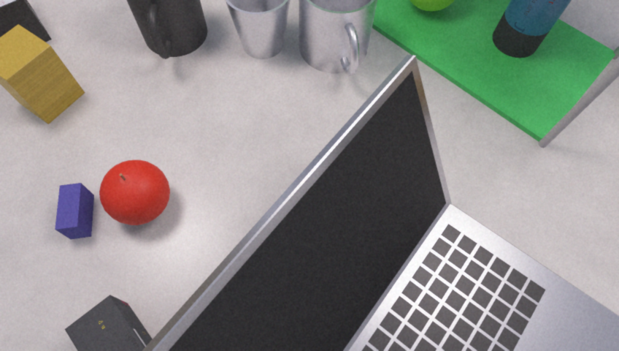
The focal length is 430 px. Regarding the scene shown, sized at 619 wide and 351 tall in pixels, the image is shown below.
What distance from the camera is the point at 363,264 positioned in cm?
37.3

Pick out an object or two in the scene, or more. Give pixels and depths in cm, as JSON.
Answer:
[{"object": "block", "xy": [74, 211], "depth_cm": 43.0}, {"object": "mug", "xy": [172, 25], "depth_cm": 51.4}]

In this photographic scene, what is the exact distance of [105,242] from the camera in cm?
45.0

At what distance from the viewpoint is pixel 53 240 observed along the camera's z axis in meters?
0.45

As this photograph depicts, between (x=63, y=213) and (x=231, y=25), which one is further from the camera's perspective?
(x=231, y=25)

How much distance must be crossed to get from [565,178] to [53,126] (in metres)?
0.60

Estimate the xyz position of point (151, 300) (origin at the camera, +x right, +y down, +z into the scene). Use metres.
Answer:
(-0.156, 0.124, 0.425)

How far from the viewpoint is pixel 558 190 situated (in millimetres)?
487

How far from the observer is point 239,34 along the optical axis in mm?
534

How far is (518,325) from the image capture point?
0.41m

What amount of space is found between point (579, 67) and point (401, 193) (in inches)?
13.97

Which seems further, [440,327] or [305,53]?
[305,53]

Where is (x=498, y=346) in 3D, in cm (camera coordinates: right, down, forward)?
(17.7, 15.9, 40.0)

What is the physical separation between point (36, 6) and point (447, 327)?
2.170 feet

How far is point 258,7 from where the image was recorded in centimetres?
55.6

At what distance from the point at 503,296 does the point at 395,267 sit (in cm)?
11.1

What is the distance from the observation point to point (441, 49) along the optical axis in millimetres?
565

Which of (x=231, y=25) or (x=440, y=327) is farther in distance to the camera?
(x=231, y=25)
